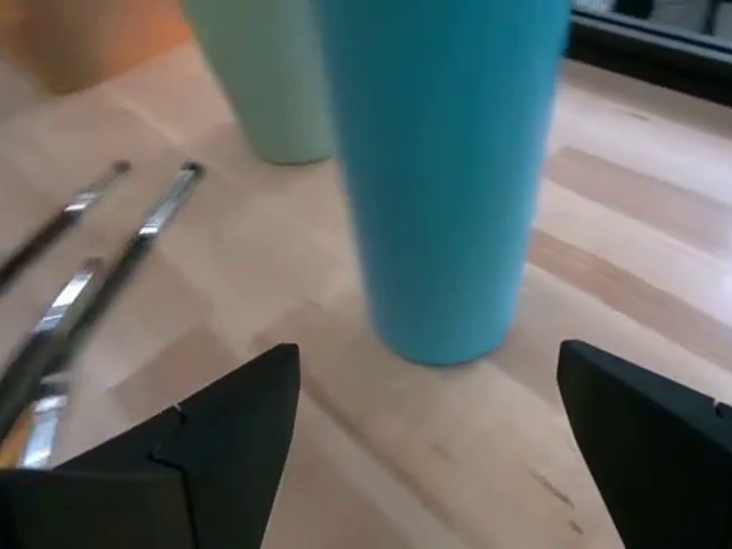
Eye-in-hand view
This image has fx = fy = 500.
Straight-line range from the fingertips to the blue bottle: 60 mm.
